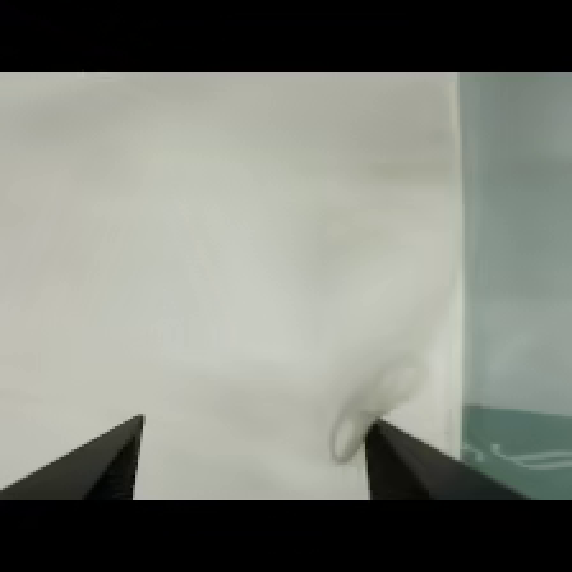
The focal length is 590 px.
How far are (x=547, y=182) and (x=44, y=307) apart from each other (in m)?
0.221

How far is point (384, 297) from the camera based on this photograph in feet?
0.653

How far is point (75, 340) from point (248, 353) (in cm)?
9.7

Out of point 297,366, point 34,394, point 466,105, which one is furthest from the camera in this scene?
point 34,394

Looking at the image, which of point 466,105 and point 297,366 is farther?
point 297,366

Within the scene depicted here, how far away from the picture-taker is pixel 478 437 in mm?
213

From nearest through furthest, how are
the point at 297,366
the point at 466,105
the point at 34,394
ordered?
the point at 466,105
the point at 297,366
the point at 34,394

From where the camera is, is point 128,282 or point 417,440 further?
point 128,282

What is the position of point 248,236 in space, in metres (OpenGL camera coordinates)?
(0.000, 0.029, -0.207)

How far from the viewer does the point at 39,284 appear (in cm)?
27.5

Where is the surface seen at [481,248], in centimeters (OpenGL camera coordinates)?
(6.9, 2.1, -17.5)

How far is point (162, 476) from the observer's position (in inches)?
12.48

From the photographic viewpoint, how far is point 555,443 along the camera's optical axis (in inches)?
7.87

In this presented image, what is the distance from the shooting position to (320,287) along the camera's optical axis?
20.8 centimetres

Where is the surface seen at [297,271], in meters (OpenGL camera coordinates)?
(0.018, 0.016, -0.208)

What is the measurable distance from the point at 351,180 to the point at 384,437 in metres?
0.079

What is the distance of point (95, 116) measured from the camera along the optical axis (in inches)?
8.23

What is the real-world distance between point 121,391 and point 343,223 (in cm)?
15.4

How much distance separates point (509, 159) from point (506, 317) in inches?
1.98

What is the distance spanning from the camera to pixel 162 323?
0.831 ft

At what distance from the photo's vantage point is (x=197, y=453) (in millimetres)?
292
